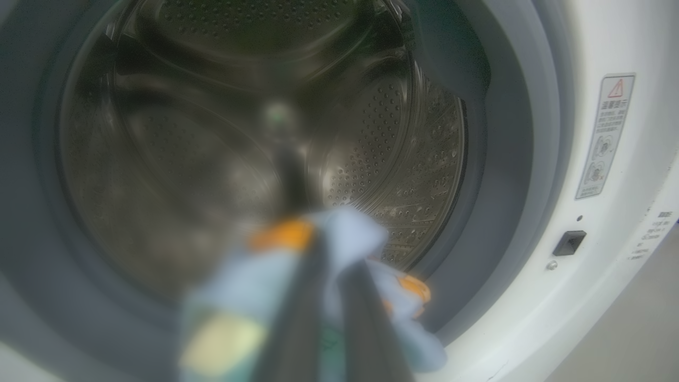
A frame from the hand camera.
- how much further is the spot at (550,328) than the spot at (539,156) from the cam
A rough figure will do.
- 62 mm
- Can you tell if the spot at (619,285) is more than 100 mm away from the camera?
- Yes
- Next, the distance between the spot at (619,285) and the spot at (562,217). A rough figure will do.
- 108 mm
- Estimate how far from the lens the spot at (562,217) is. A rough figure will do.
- 145 mm
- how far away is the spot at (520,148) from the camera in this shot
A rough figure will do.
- 151 mm
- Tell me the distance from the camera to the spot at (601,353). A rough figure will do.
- 209 mm
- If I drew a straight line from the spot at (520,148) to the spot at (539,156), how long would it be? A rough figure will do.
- 14 mm
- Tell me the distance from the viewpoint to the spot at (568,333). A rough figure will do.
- 201 mm
